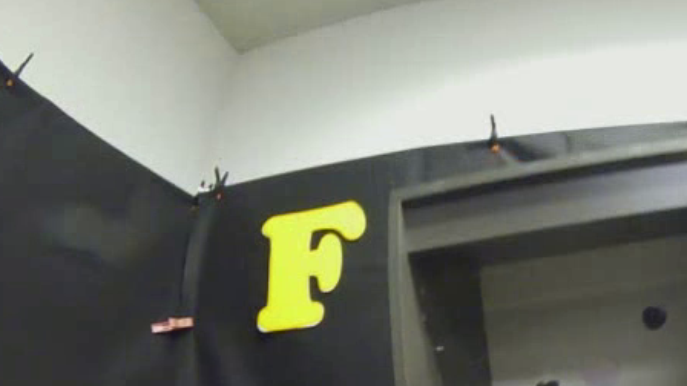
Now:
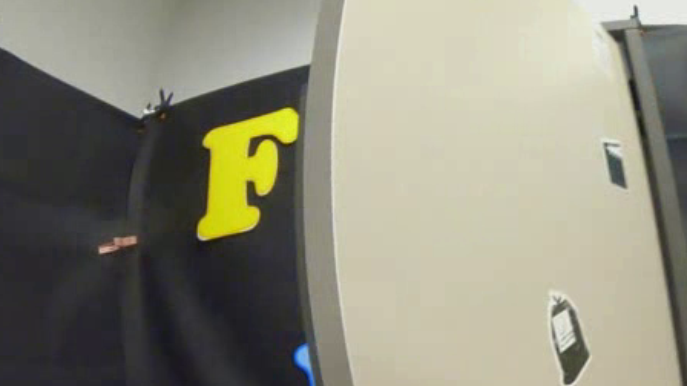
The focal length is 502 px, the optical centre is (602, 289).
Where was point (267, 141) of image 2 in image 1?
[330, 235]
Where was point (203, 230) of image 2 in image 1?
[263, 321]
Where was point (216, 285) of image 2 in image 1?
[277, 376]
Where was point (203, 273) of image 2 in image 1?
[262, 362]
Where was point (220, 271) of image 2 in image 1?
[280, 363]
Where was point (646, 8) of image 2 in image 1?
out of view
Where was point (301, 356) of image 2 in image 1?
out of view
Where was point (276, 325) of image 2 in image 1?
out of view
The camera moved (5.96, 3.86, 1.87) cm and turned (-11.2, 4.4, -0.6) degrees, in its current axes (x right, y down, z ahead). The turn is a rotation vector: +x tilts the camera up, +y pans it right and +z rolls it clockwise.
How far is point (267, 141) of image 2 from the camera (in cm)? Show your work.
In image 1: (330, 235)
Lens distortion: too large to triangulate
Depth by eye: about 87.8 cm
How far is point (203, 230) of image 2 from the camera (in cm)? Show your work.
In image 1: (263, 321)
Lens distortion: too large to triangulate
Depth by eye: about 84.9 cm
